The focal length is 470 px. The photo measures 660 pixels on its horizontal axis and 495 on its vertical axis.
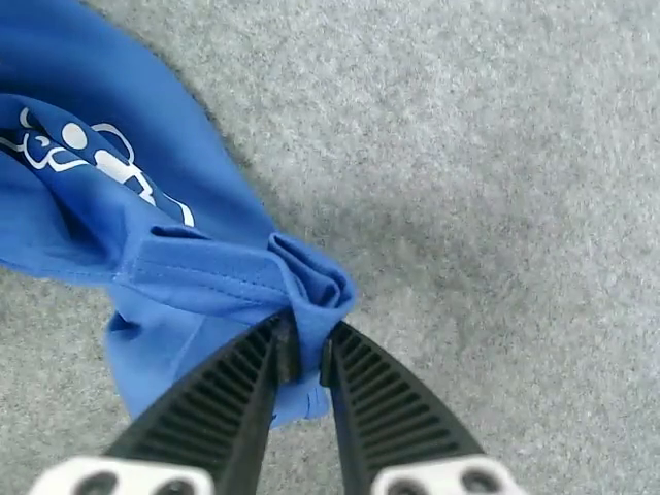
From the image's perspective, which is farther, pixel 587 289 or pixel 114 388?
pixel 587 289

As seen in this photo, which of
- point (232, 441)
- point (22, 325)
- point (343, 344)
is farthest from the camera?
point (22, 325)

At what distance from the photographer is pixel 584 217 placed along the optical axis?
31.5 centimetres

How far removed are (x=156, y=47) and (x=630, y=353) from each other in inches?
14.40

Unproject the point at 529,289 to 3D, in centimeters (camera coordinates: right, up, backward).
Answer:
(13.4, -3.0, -31.1)

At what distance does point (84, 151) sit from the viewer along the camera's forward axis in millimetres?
209

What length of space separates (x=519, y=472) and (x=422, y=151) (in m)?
0.23

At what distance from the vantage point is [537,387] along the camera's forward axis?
1.046ft

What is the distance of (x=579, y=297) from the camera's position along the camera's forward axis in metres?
0.32

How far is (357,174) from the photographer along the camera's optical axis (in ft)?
0.91

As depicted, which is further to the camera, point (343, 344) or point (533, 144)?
point (533, 144)

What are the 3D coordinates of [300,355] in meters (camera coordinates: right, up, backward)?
(-0.007, -0.031, -0.131)

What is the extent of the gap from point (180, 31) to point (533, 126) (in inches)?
8.61

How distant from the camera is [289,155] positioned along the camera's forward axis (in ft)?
0.88

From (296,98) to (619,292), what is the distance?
0.842ft

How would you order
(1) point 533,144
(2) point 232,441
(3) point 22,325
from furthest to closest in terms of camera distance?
(1) point 533,144 → (3) point 22,325 → (2) point 232,441

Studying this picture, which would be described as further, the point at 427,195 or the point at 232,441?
the point at 427,195

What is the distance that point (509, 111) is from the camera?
29.6 cm

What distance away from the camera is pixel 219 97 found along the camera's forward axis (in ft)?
0.84

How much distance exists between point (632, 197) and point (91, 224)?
33.4cm

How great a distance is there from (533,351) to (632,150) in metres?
0.15

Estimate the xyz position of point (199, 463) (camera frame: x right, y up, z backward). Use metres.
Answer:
(-0.022, -0.038, -0.081)

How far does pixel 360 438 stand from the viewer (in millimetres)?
87
